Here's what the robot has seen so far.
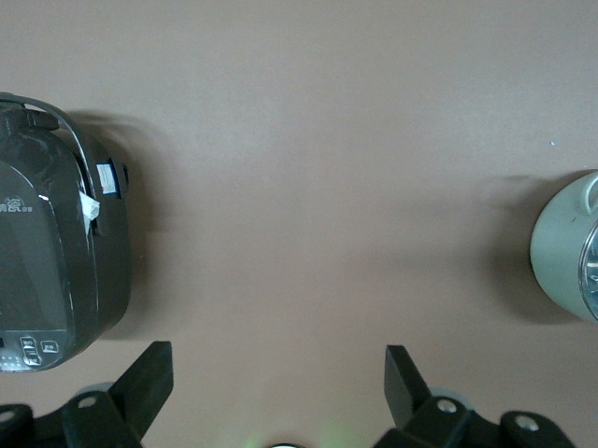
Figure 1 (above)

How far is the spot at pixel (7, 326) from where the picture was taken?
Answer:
49.0 centimetres
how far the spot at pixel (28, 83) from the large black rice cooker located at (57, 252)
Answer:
35.1 centimetres
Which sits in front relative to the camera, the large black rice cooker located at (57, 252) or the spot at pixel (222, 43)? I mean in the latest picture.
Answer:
the large black rice cooker located at (57, 252)
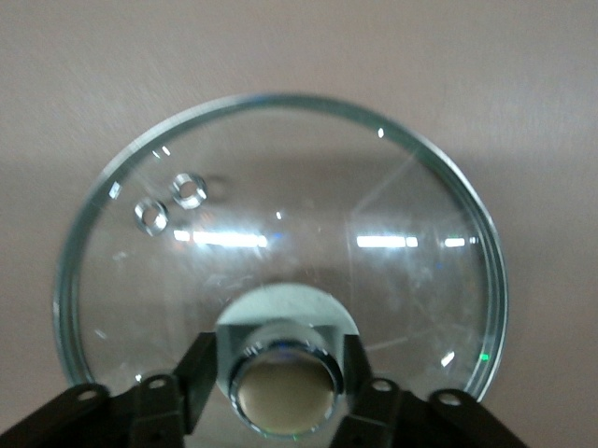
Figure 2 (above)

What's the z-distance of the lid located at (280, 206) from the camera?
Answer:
18.7 centimetres
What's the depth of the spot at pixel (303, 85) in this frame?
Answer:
18.1 centimetres
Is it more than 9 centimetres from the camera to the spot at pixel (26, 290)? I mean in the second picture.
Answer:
yes
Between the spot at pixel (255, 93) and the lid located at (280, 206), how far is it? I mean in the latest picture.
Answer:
5.8 centimetres
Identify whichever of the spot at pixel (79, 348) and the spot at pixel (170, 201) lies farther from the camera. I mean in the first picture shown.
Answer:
the spot at pixel (170, 201)
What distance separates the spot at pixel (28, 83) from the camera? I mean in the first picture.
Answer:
61.6 centimetres
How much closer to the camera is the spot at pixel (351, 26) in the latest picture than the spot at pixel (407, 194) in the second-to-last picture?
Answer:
43.6 centimetres
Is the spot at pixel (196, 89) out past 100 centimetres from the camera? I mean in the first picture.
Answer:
no
